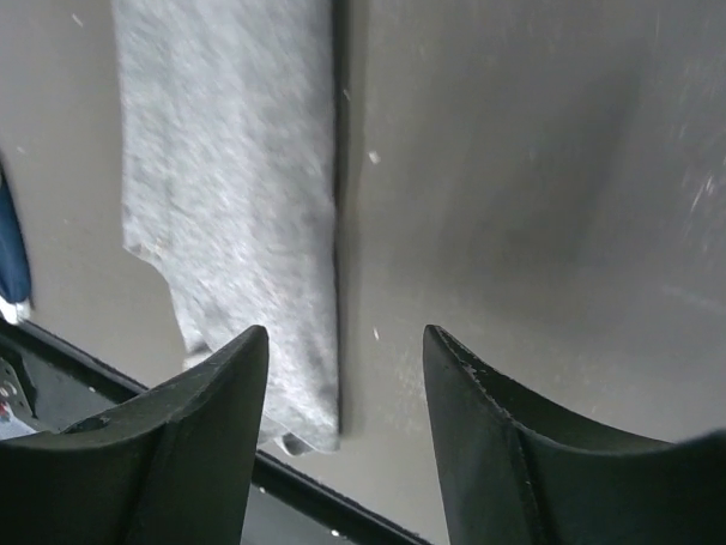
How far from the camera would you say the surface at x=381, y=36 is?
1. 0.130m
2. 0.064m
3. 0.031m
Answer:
1
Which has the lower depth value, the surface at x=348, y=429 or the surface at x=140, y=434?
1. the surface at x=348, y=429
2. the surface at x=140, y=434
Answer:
2
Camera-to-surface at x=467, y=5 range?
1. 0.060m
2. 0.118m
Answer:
2
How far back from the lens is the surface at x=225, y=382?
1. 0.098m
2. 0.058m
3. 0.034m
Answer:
1
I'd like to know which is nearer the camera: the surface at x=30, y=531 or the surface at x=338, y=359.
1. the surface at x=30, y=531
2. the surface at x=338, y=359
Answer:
1
